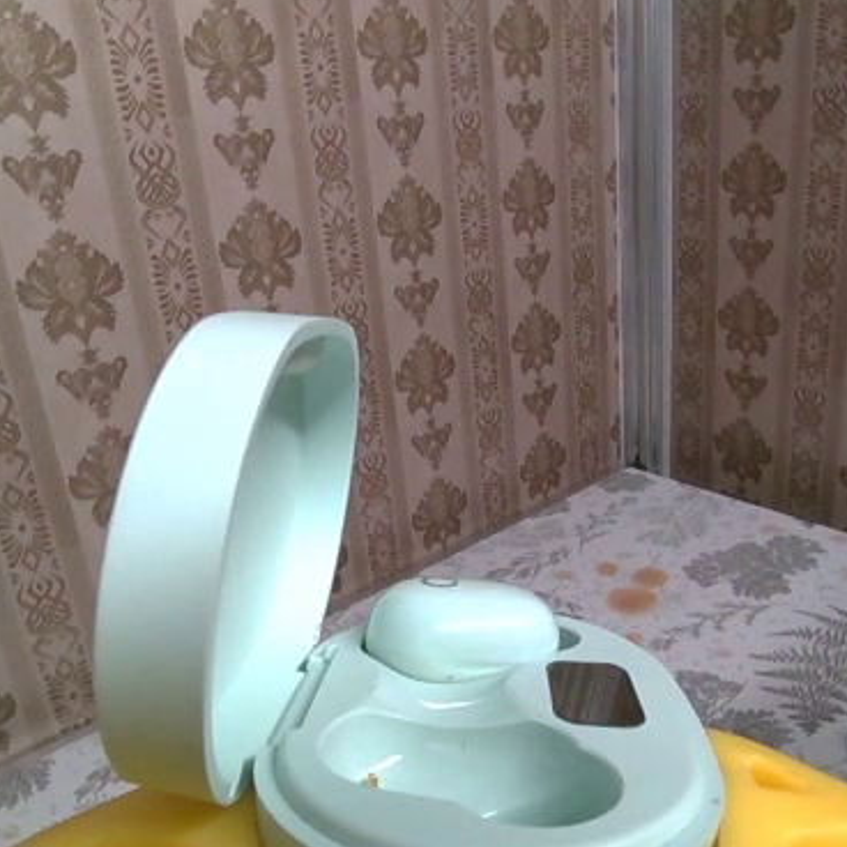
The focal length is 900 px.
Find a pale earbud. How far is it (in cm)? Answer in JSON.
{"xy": [443, 631], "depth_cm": 9.1}
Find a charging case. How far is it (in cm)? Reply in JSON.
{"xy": [489, 841], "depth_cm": 6.1}
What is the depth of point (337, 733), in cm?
7.6
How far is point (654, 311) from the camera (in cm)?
94.8
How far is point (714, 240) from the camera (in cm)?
88.7
